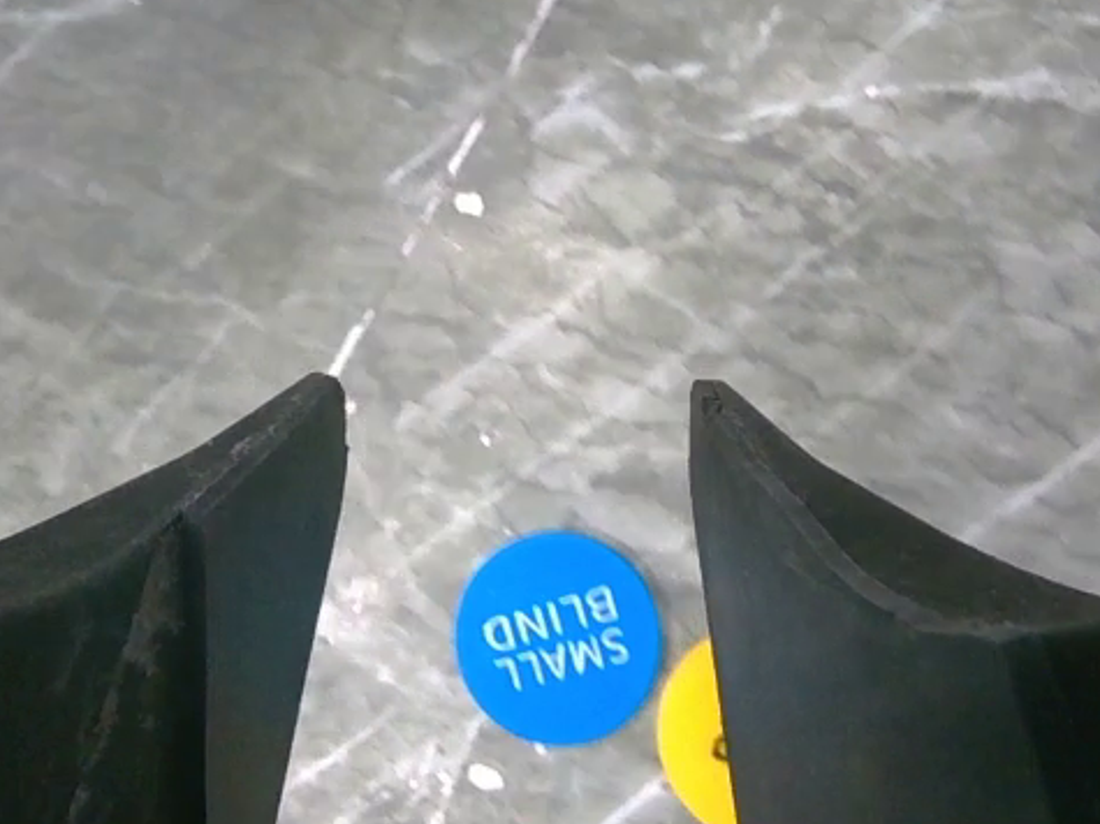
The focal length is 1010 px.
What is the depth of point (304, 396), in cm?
13.5
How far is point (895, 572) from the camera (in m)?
0.078
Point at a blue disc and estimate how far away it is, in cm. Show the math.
Position in the image: (556, 605)
Edges: (558, 533), (558, 744)
Size in pixels = 744 - 533 = 211 px
True size ≈ 4.9 cm
Distance from the camera = focal length · true size / size in pixels = 1010 · 4.9 / 211 = 23.5 cm
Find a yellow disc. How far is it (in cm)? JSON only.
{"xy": [693, 748], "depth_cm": 23.4}
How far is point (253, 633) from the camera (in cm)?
10.6
